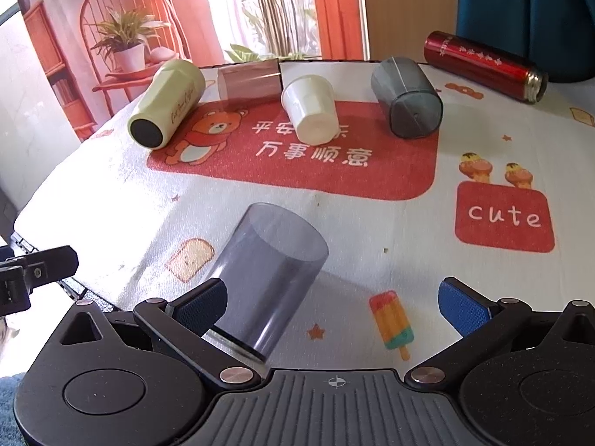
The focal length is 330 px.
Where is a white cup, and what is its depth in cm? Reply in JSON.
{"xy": [310, 108], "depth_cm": 33.8}
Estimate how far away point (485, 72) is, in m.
0.403
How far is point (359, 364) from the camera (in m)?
0.196
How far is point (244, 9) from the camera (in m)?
0.683
